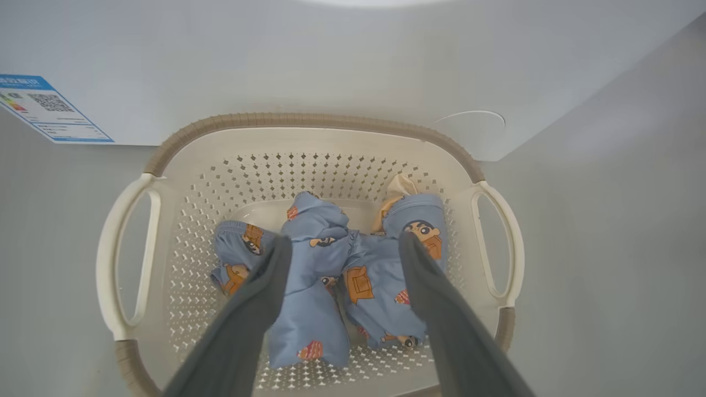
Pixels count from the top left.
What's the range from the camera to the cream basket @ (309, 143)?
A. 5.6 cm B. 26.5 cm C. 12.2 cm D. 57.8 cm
B.
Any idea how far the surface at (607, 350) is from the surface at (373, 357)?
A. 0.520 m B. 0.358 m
B.
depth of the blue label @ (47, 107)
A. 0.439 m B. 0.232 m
B.
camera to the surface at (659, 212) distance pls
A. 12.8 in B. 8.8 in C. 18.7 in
C.
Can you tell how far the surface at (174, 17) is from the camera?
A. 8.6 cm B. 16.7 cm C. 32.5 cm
B.
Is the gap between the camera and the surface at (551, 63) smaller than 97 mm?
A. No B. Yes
A.
